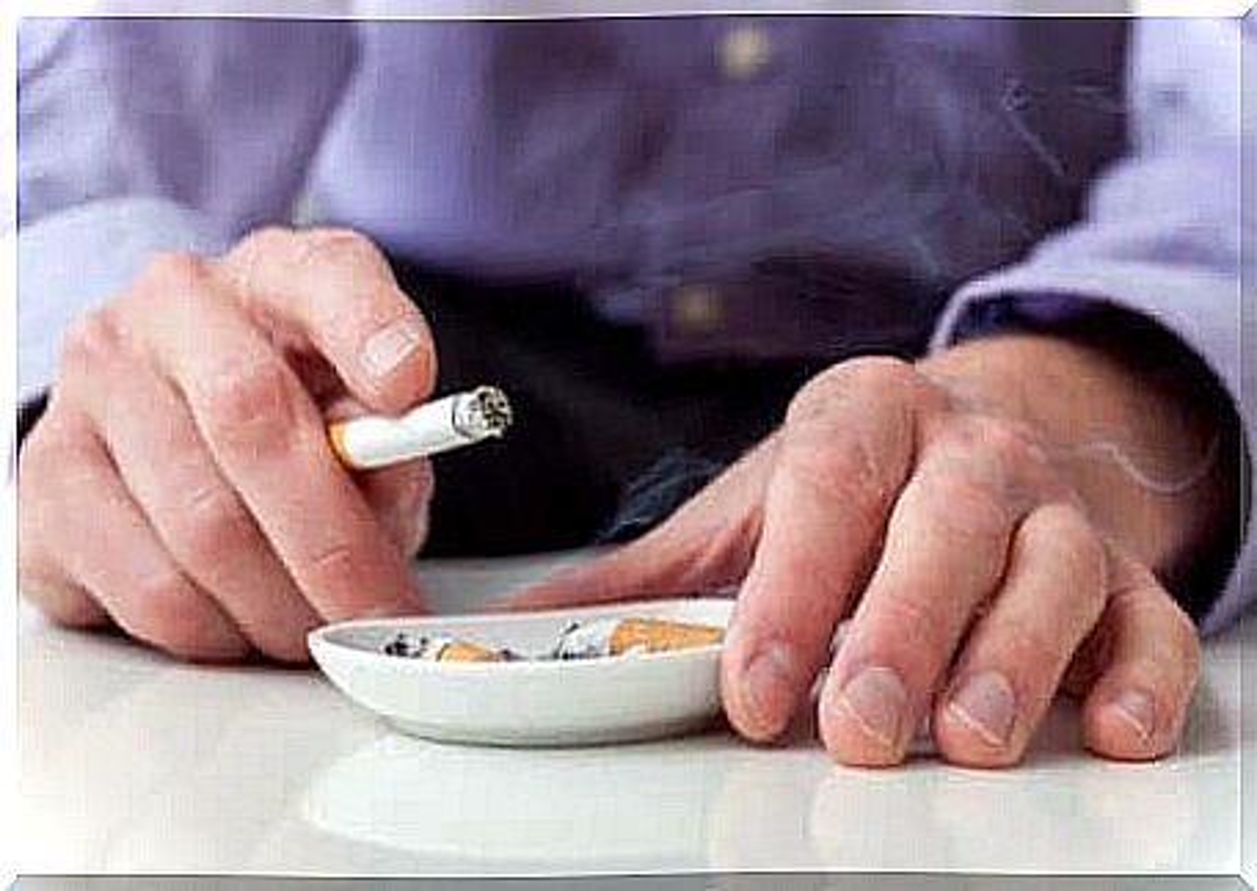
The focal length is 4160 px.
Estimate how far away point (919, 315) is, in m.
1.145
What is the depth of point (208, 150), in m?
1.142
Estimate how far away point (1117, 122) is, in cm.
114.8
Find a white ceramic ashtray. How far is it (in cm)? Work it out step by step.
Pixel: (530, 677)
Opposite edges: (315, 660), (718, 677)
Apparent size = √((718 − 315)² + (677 − 660)²) = 403 px
Actual size ≈ 10.5 cm
Distance = focal length × actual size / apparent size = 4160 × 10.5 / 403 = 108.4 cm
